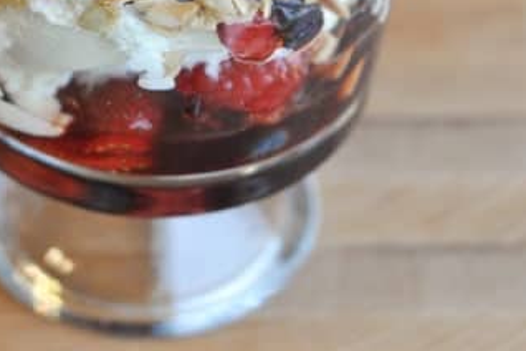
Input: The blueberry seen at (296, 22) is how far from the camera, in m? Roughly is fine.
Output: 0.37 metres
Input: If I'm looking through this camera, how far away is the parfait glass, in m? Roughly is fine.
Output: 0.40 metres
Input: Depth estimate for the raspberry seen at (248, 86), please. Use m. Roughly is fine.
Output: 0.38 metres
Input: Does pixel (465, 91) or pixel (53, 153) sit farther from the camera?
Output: pixel (465, 91)
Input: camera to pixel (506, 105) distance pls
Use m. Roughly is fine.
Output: 0.49 metres
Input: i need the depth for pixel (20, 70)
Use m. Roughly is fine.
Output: 0.39 metres
